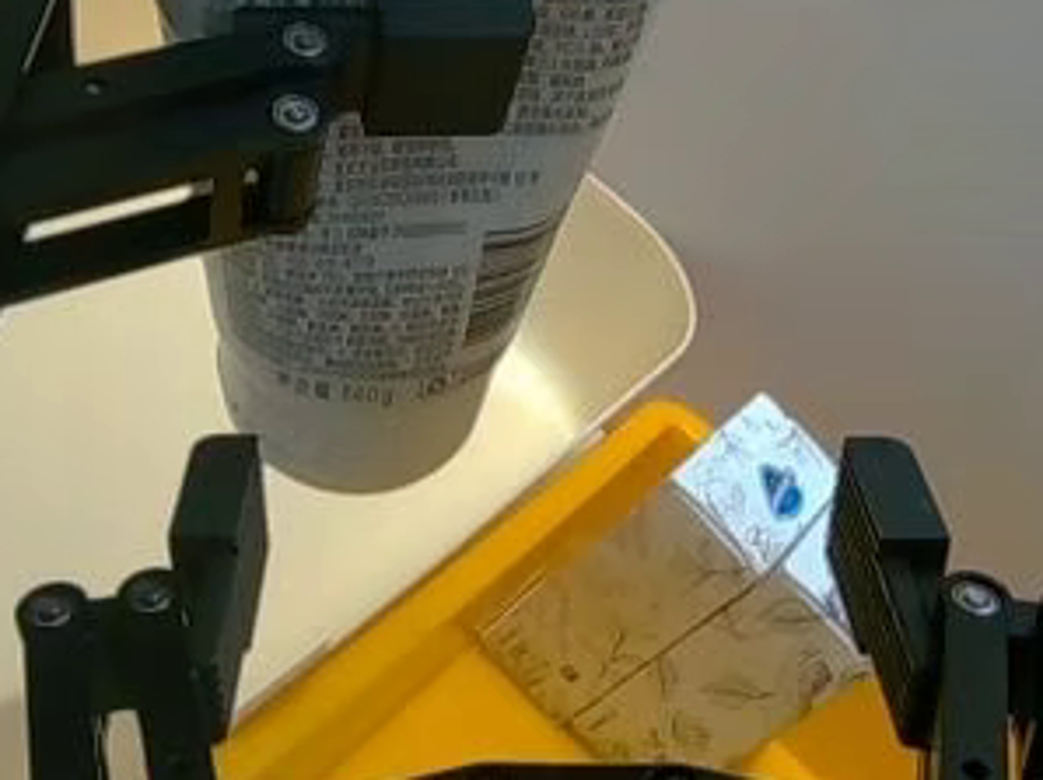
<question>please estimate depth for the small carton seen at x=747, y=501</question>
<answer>Around 36.7 cm.</answer>
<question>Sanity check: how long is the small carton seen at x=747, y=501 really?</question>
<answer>Around 11.1 cm.</answer>
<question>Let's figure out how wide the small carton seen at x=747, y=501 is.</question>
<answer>Around 3.4 cm.</answer>
